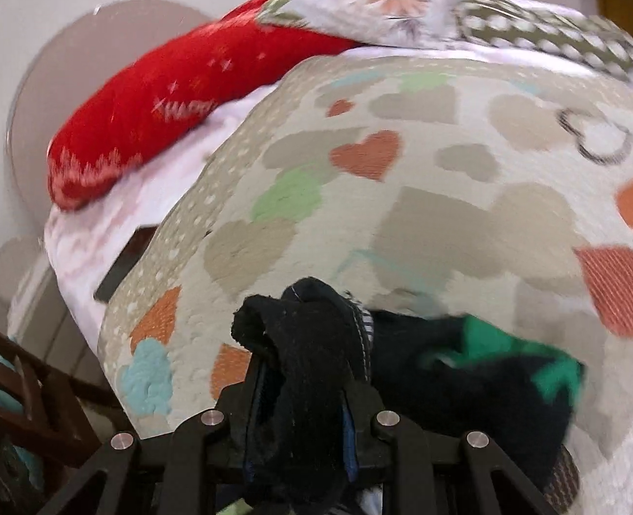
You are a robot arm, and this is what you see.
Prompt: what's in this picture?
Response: a gripper is holding a bunched-up black cloth over a bed with a heart-patterned cover.

Prompt: please estimate depth for the spot at pixel (516, 186)
(Unit: millimetres) A rough figure will do.
Response: 235

Prompt: Let me check the distance from the spot at pixel (317, 383) to the spot at pixel (516, 186). (Unit: millimetres) A rough figure will do.
Response: 265

Prompt: Tell me: the spot at pixel (38, 263) or the point located at (305, 336), which is nearer the camera?
Response: point located at (305, 336)

Prompt: How far into the scene is the spot at pixel (460, 62), counting from the camera, in millimetres? A rough figure will do.
Response: 396

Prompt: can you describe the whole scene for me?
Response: a bed is covered with a beige spread patterned with hearts in grey, orange, red, green and blue, with a red pillow and other patterned ones at the far end. in front, a dark gripper has hold of some black fabric with a green patch on it. a dark, flat object lies on the left edge of the bed, and some brown wooden furniture shows at the lower left.

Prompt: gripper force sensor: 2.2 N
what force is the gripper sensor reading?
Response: 2.2 N

